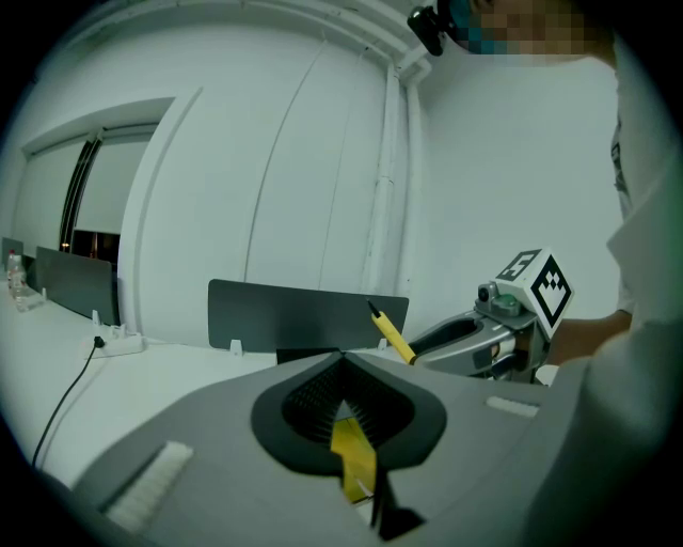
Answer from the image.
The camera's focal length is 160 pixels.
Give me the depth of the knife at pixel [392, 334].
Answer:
Roughly 15.3 centimeters from the viewpoint.
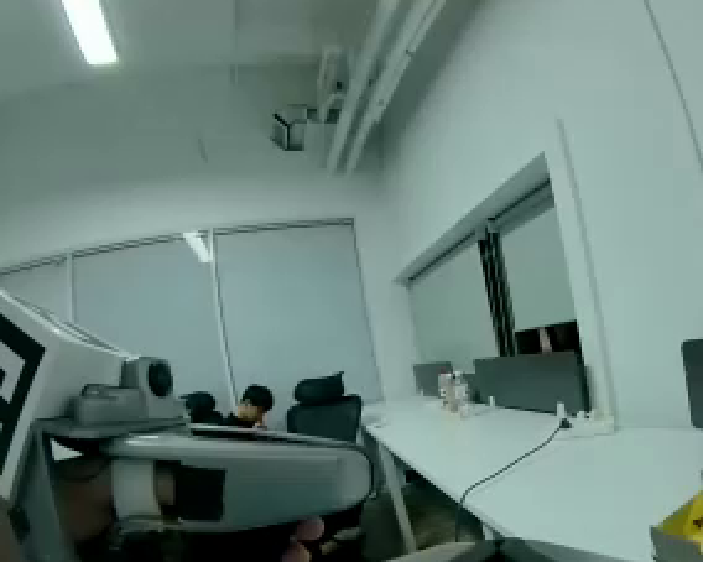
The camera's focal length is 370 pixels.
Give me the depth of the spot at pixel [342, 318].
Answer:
Roughly 323.0 centimeters from the viewpoint.
